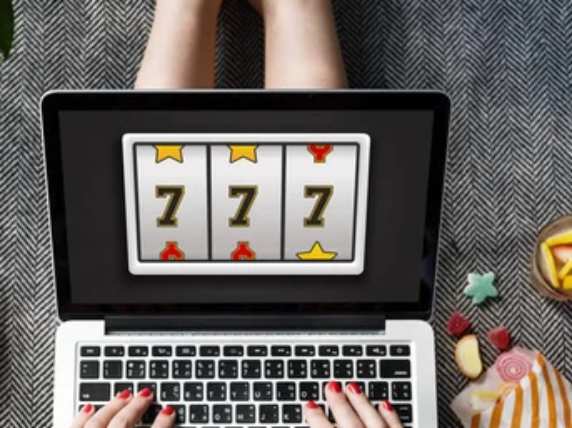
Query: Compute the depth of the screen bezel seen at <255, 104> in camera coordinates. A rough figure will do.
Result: 1.2 m
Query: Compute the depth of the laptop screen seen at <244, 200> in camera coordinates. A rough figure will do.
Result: 1.3 m
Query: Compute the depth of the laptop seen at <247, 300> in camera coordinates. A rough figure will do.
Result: 1.3 m
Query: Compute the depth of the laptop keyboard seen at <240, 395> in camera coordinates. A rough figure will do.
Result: 1.3 m
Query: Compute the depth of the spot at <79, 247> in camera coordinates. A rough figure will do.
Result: 1.3 m
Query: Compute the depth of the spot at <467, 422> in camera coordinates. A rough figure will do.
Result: 1.4 m
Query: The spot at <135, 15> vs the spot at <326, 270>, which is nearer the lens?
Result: The spot at <326, 270>
